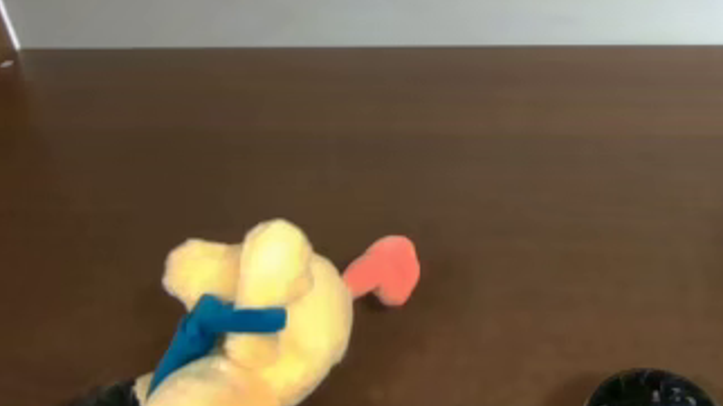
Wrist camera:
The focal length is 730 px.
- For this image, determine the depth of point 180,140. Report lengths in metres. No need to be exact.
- 0.55 m
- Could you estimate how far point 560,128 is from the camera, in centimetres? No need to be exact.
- 48 cm
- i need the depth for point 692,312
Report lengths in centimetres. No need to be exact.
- 33 cm
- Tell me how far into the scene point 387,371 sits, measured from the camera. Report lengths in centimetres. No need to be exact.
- 33 cm
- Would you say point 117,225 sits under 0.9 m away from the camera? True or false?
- true
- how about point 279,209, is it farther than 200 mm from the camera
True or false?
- true
